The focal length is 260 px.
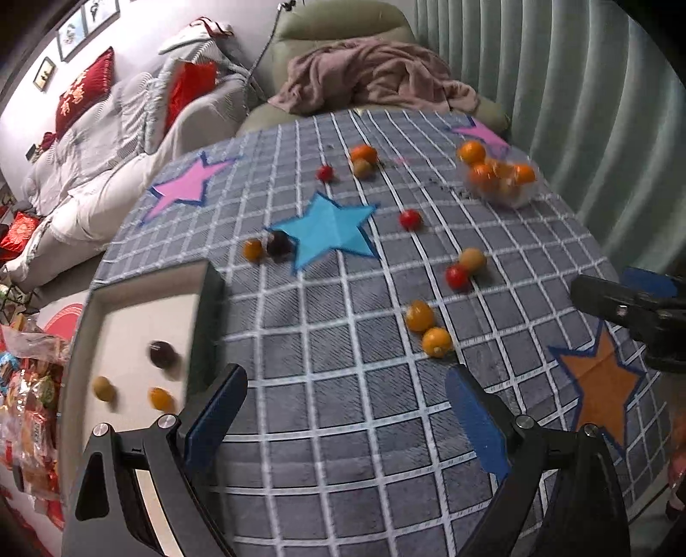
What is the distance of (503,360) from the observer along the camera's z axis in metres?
0.182

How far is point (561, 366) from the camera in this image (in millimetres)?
169

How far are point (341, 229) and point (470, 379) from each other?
218 millimetres

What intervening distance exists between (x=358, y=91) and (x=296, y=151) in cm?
59.4

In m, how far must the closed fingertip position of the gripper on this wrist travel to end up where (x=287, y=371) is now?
0.083

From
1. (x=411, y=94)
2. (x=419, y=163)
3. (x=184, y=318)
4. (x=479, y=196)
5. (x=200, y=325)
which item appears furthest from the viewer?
(x=411, y=94)

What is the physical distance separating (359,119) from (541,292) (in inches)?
18.58

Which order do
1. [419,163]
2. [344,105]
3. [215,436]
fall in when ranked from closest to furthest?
[215,436] < [419,163] < [344,105]

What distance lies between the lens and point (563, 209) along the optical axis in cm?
27.5

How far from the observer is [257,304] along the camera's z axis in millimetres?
231

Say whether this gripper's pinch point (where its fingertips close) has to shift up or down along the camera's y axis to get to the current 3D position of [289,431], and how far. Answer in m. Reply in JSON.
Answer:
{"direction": "down", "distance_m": 0.065}

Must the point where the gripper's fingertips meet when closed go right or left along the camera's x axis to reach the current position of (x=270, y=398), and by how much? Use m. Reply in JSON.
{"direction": "left", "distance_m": 0.057}

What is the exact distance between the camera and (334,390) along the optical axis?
0.606 feet

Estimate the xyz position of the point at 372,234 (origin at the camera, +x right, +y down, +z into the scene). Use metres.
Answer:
(0.027, -0.061, 0.270)

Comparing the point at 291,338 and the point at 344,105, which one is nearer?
the point at 291,338

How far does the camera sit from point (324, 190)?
325mm

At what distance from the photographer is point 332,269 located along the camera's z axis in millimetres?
247

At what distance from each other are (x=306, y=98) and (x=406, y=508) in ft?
3.206

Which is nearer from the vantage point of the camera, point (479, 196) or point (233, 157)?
point (479, 196)

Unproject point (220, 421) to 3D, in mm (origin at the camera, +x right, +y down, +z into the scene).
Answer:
(-46, 47, 82)

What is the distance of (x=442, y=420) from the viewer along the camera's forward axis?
0.164 metres

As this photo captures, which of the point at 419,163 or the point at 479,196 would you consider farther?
the point at 419,163

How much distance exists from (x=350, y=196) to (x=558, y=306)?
0.269 meters

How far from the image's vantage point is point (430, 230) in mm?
266

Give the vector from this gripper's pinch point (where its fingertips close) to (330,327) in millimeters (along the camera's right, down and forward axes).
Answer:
(-13, -7, 84)

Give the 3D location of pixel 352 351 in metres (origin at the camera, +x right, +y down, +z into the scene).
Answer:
(0.005, 0.045, 0.201)

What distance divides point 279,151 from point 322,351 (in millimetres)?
376
